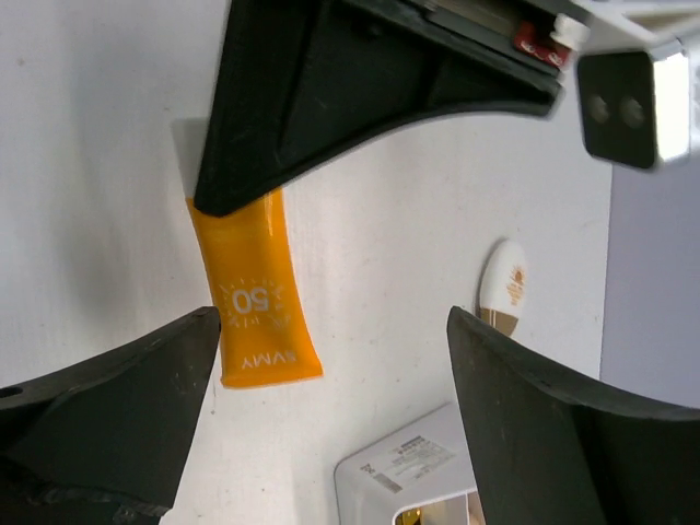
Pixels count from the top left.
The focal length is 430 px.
> How far must the fingertips go to be at the orange tube seen at column 266, row 341?
4.2 centimetres.
